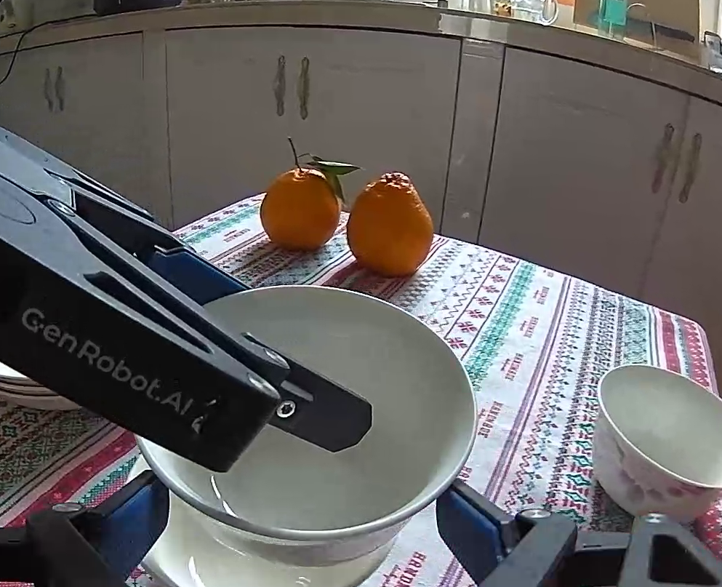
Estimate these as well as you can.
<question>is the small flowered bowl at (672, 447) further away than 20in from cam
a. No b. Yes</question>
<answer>a</answer>
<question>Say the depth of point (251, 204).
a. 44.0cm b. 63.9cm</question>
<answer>b</answer>
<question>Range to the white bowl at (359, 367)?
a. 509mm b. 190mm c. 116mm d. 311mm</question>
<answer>b</answer>
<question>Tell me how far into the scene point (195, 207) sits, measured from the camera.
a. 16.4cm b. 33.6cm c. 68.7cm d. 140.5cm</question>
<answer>d</answer>
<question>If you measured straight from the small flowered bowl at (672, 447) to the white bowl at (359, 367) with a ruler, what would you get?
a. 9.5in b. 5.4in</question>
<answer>a</answer>
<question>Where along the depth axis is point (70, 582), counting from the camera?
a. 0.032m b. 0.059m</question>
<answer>b</answer>
